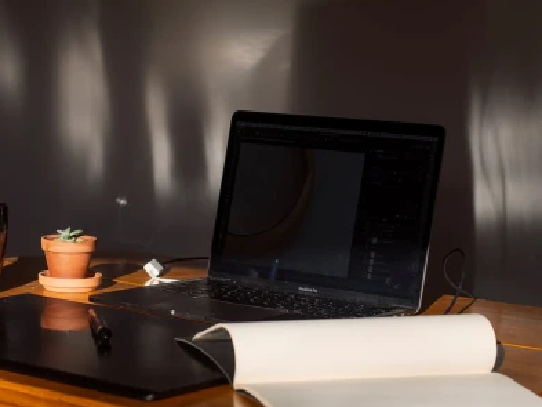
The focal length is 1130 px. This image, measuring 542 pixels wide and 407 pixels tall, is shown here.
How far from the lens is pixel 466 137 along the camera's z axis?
87.2 inches

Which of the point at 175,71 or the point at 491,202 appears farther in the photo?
the point at 175,71

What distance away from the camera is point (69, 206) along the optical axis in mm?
2796

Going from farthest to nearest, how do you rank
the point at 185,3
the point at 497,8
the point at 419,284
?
the point at 185,3
the point at 497,8
the point at 419,284

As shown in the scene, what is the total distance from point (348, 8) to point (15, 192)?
102cm

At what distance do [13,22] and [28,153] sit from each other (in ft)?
1.10

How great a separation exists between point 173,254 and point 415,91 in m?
0.72

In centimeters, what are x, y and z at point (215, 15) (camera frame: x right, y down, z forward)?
(-12, -43, 256)

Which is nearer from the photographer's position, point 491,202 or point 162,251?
point 491,202

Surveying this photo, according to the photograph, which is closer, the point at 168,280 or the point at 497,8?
the point at 168,280

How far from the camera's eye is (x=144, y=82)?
2.67 metres

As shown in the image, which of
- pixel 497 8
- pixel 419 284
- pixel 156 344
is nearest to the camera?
pixel 156 344

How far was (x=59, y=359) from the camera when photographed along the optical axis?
4.07 feet

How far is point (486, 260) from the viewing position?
87.0 inches

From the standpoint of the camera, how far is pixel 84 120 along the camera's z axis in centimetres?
276

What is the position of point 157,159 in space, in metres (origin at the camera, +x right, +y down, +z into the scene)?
(-0.27, -0.10, 2.67)

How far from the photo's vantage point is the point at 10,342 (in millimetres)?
1316

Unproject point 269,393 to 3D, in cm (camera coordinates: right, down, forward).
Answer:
(0, 18, 111)

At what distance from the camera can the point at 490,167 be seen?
2.19 meters

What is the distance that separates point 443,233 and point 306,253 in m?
0.61

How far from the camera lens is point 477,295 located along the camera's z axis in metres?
2.21

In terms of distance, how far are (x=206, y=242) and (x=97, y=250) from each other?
25cm

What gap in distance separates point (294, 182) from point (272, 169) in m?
0.05
